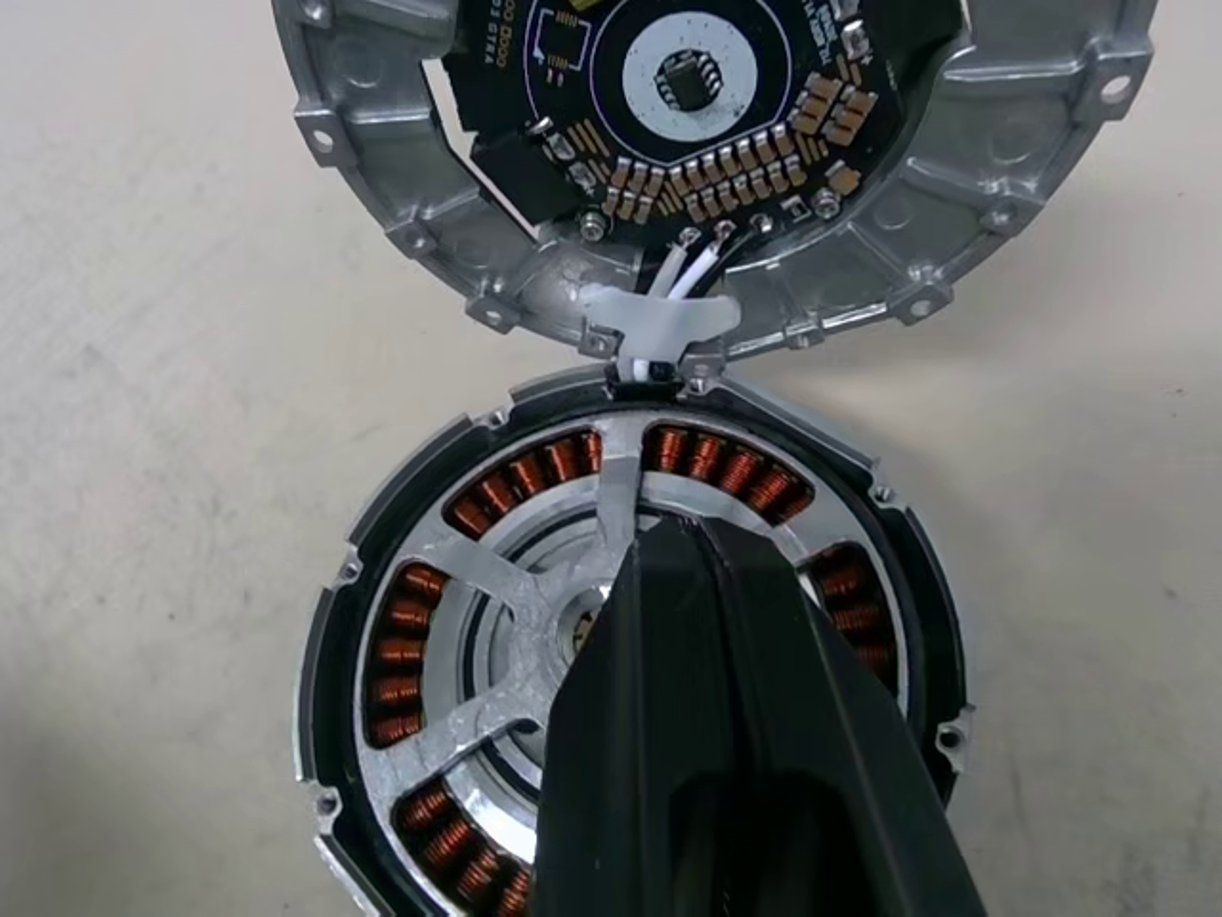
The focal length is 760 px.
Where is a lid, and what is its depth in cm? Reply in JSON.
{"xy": [833, 153], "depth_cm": 9.5}
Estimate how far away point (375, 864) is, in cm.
10.0
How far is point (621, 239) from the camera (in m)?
0.11
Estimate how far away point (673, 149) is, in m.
0.10
